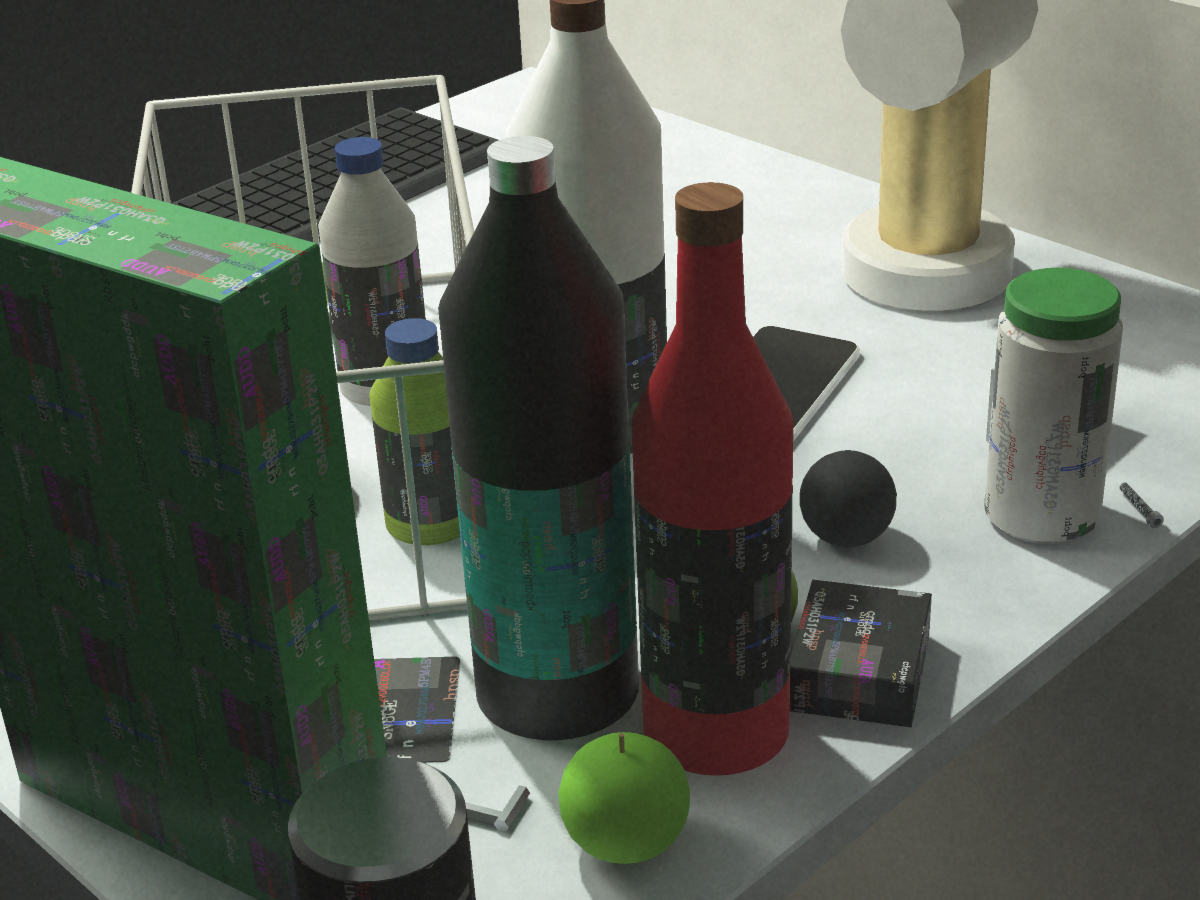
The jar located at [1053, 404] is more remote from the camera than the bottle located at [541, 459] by 164 mm.
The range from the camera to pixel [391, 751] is 993 mm.
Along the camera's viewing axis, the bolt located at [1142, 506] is 1143 mm out.
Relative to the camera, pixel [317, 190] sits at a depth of 1559 mm.
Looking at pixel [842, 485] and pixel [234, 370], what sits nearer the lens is pixel [234, 370].
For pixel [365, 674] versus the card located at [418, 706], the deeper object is the card located at [418, 706].
